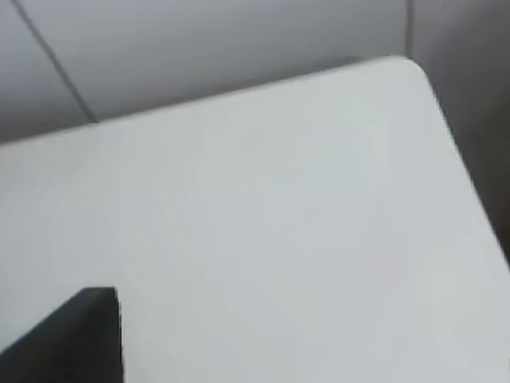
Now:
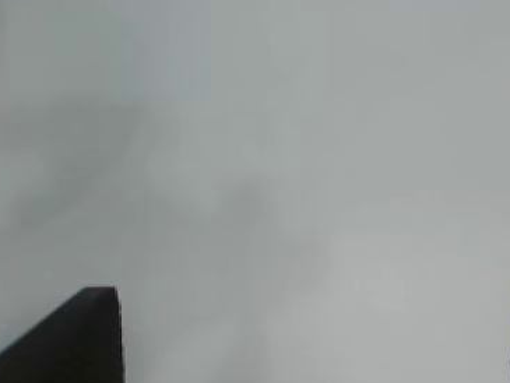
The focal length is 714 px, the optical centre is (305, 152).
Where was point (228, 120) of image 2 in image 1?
out of view
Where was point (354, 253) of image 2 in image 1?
out of view
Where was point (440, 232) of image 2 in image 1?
out of view
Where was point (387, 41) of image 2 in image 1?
[254, 333]
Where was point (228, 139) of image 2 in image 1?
out of view
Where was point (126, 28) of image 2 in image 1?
hidden
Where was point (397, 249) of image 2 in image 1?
out of view
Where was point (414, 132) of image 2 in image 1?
out of view
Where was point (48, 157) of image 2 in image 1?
out of view
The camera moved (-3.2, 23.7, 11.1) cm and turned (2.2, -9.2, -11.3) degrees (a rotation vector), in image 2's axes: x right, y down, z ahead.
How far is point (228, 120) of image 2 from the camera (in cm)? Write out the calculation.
Same point in image 1: out of view, so can't triangulate
Depth ≈ 42.9 cm
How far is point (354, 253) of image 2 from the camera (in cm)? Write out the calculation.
Same point in image 1: out of view, so can't triangulate
Depth ≈ 37.4 cm
